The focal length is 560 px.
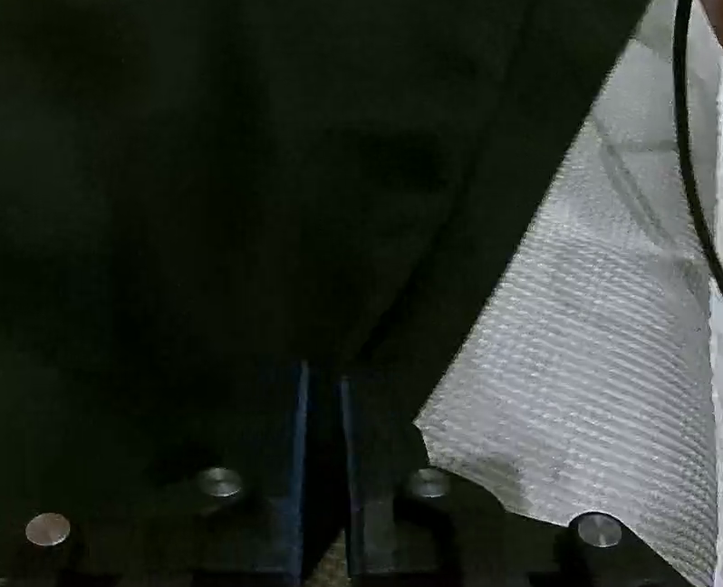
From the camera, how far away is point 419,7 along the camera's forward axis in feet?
0.535

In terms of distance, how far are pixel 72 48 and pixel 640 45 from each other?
23.2 cm

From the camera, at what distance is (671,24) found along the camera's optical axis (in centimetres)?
23.2

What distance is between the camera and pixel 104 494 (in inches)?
4.35

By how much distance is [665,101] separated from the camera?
20.6 centimetres

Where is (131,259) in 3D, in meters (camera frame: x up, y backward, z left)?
(0.007, -0.124, 0.054)

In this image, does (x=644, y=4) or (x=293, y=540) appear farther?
(x=644, y=4)

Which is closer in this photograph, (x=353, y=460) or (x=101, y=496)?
(x=353, y=460)

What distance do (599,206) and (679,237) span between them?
3.7 cm

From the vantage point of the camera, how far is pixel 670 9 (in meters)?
0.237

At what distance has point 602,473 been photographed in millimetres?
144

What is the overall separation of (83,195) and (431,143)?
9.7cm

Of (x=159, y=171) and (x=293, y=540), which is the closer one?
(x=293, y=540)

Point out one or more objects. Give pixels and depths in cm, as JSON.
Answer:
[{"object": "black pants", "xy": [155, 122], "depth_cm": 13.0}]

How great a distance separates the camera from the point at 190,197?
0.427 feet

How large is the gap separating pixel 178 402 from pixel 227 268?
3.4 centimetres

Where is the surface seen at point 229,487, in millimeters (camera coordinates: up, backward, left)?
(-29, -78, 19)

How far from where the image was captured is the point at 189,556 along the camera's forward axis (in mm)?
66
